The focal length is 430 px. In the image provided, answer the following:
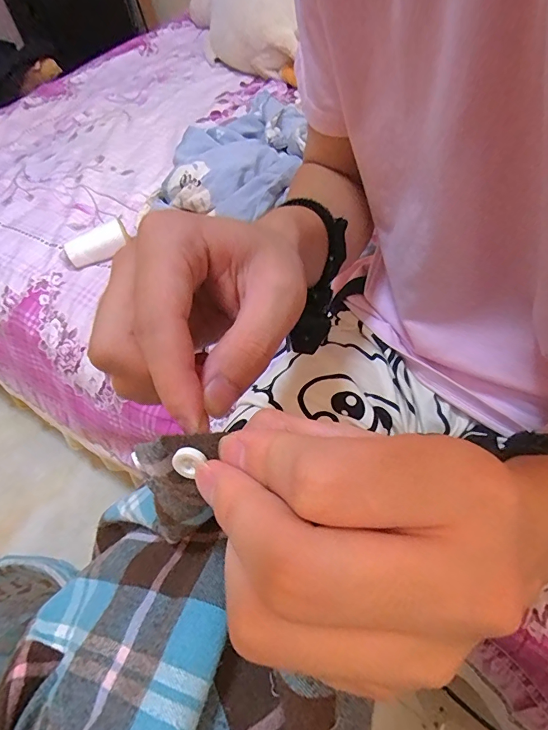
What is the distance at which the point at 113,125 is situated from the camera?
3.828ft

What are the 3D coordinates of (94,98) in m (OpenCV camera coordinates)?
(-0.533, -0.792, 1.272)

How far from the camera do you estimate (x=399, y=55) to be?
0.259 meters

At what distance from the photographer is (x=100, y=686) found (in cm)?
21.9

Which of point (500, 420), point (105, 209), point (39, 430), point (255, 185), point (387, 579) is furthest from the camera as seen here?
point (39, 430)

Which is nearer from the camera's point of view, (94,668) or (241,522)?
(241,522)

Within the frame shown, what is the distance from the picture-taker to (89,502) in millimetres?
978

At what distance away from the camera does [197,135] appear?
79.7 cm

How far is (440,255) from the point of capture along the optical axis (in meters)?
0.309

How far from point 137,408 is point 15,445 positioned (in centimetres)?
68.6

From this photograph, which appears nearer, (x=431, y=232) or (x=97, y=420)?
(x=431, y=232)

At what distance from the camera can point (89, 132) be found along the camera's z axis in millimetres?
1140

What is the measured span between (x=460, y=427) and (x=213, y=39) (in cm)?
142.5

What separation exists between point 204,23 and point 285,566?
1.924m

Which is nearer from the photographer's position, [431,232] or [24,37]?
[431,232]

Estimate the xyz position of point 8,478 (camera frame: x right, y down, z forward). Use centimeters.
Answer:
(-64.5, 27.5, 104.3)

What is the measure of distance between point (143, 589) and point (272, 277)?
19.8cm

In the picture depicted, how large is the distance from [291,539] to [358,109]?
1.020 ft

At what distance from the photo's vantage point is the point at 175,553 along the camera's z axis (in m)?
0.265

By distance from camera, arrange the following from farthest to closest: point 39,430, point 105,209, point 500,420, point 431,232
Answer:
point 39,430, point 105,209, point 500,420, point 431,232

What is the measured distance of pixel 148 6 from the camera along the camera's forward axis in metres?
2.210

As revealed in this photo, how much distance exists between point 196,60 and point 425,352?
4.785 feet

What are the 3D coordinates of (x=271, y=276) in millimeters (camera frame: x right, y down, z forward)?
(-1, -37, 177)
